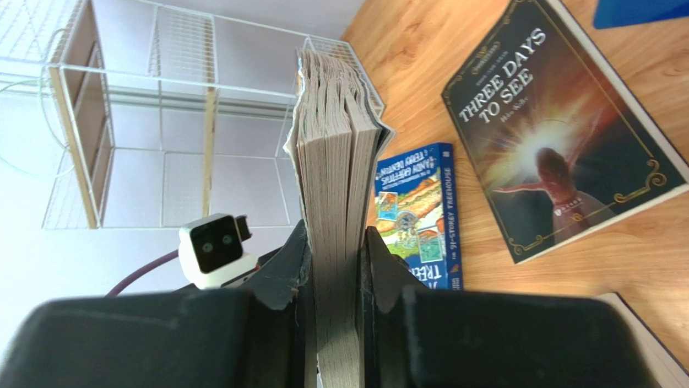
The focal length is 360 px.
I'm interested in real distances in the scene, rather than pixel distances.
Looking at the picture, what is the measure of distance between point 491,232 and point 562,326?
35.6 centimetres

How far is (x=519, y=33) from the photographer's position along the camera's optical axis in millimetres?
315

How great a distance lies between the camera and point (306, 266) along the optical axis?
0.097 metres

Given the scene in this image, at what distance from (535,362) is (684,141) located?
0.280 meters

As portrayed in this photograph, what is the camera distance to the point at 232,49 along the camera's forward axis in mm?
687

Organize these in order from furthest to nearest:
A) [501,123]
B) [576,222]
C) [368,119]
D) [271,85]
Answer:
[271,85] → [501,123] → [576,222] → [368,119]

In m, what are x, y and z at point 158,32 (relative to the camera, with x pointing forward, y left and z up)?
(0.592, 0.313, 0.272)

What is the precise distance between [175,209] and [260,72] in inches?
13.67

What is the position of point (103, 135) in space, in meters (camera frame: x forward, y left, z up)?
(0.598, 0.410, 0.099)

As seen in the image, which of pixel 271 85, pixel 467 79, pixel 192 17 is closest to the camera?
pixel 467 79

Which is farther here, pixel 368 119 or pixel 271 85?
pixel 271 85

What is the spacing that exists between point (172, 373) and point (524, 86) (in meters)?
0.349

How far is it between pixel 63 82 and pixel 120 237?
1.425 ft

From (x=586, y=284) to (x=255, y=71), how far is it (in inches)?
27.30

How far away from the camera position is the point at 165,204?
76.2 cm

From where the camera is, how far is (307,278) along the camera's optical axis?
0.092 m

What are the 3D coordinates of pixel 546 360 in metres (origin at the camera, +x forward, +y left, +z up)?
(0.030, -0.017, -0.014)

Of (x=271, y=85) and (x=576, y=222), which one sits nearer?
(x=576, y=222)

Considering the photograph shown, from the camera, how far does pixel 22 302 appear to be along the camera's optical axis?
2.093 feet

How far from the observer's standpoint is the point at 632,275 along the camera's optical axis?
24.9 centimetres

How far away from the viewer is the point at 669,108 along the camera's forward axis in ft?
0.754

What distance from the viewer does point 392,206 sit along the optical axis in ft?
1.569

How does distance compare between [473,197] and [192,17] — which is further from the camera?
[192,17]
